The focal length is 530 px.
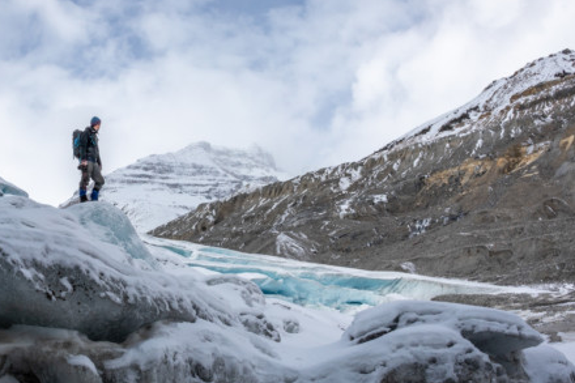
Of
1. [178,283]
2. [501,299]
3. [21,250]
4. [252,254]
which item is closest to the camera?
[21,250]

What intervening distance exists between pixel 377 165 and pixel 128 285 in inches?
1348

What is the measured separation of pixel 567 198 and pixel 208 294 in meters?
23.0

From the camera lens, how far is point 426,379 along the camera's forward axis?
4142 mm

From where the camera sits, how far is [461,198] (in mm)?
29449

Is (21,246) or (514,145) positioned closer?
(21,246)

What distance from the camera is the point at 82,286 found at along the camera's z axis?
3653mm

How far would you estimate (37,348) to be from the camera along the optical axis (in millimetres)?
3262

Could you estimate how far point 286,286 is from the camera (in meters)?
15.8

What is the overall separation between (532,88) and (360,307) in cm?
2862

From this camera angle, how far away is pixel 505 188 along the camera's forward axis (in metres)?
28.0

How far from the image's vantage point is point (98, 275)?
377 centimetres

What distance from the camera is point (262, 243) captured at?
3234 cm

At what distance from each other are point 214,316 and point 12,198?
14.1 feet

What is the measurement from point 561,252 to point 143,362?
18.7m

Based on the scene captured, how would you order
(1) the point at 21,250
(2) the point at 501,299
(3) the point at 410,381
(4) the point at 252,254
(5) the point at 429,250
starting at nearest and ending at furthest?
1. (1) the point at 21,250
2. (3) the point at 410,381
3. (2) the point at 501,299
4. (5) the point at 429,250
5. (4) the point at 252,254

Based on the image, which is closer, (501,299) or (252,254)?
(501,299)

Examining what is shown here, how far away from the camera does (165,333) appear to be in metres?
4.04

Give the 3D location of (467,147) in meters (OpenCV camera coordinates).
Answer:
(10.29, -2.54, 33.40)

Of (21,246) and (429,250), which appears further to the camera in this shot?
(429,250)

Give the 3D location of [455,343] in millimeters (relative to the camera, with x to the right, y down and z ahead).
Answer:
(1292, 1203, 4406)

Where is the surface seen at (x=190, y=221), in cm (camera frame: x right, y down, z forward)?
(-822, 255, 4362)

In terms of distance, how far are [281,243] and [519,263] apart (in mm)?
13159
